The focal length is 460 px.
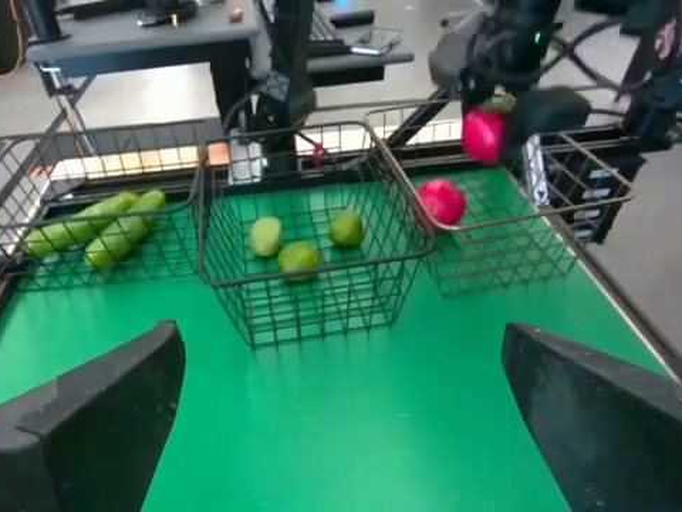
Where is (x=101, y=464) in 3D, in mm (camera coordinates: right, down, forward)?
(-37, 32, 68)

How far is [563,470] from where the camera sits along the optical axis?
8.9 cm

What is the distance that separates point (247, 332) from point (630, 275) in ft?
6.691

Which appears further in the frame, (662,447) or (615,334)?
(615,334)

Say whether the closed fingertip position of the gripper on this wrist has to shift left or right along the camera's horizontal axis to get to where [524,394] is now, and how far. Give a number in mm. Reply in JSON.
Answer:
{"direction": "right", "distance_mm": 37}

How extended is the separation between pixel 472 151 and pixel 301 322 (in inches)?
10.86

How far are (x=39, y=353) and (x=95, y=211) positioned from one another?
0.693 ft

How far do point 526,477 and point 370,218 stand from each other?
0.386 metres

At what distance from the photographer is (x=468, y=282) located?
573mm

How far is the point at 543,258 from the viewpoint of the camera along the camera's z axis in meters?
0.606

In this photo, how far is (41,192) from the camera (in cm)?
71.2

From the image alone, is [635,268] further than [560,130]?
Yes

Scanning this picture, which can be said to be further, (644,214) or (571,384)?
(644,214)

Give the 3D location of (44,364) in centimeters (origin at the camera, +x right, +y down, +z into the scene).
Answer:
(-32.3, 11.9, 47.4)

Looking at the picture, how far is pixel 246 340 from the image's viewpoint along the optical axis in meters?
0.493

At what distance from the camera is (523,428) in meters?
0.428

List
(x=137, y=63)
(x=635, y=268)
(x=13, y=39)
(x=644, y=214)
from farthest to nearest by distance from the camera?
(x=13, y=39) > (x=644, y=214) > (x=635, y=268) > (x=137, y=63)

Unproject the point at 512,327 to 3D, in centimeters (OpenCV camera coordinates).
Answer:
(3.9, 1.6, 10.8)

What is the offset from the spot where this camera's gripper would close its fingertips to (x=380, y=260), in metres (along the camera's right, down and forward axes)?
(0.034, -0.015, 0.331)

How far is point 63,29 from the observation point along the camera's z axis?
0.979 m

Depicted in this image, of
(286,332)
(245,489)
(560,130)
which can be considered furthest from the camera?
(286,332)

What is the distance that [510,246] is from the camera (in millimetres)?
626

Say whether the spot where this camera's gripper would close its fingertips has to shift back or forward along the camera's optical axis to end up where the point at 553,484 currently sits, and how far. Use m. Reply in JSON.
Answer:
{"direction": "forward", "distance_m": 0.280}

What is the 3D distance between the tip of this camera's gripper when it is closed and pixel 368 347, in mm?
394

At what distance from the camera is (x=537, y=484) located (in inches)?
15.30

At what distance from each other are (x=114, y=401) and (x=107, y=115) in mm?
3323

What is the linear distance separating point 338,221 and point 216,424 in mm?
298
